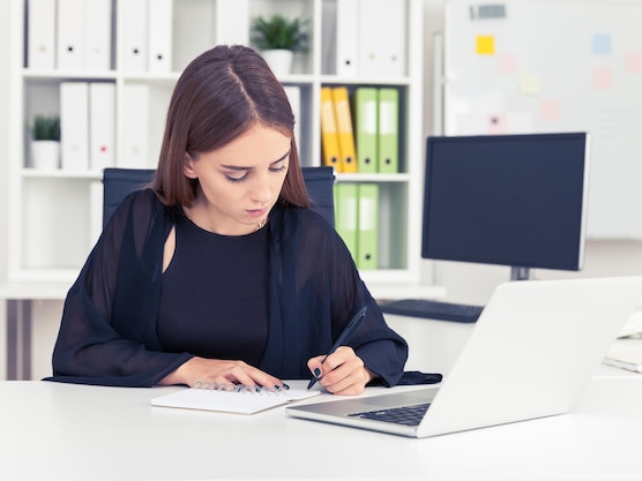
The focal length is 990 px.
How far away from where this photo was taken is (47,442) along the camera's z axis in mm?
1078

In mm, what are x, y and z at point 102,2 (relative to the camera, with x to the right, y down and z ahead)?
(-726, -789, 3292)

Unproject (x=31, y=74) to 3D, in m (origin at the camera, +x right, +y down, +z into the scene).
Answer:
(-0.95, -0.55, 3.26)

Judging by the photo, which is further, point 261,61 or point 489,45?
point 489,45

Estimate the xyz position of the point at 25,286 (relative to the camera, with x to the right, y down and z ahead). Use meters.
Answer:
(-0.93, 0.15, 3.12)

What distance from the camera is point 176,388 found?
1.49 metres

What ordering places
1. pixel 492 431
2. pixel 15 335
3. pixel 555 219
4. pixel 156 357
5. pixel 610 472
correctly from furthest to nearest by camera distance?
1. pixel 15 335
2. pixel 555 219
3. pixel 156 357
4. pixel 492 431
5. pixel 610 472

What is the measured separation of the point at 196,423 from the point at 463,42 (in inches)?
109

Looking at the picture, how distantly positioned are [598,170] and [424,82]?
0.74 metres

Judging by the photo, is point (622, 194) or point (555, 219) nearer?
point (555, 219)

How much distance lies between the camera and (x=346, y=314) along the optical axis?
183cm

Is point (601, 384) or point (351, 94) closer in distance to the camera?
point (601, 384)

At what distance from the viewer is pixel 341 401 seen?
132 cm

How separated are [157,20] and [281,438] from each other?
246 cm

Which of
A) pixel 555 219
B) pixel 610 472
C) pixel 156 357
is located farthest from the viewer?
pixel 555 219

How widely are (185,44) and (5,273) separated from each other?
1067 millimetres

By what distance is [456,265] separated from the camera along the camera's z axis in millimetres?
3875

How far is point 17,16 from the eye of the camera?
3.23 m

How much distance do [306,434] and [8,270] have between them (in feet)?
7.69

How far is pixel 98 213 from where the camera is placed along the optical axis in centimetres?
335

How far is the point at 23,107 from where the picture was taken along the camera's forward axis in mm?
3300

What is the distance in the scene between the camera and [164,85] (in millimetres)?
3523

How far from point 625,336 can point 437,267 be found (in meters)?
1.59
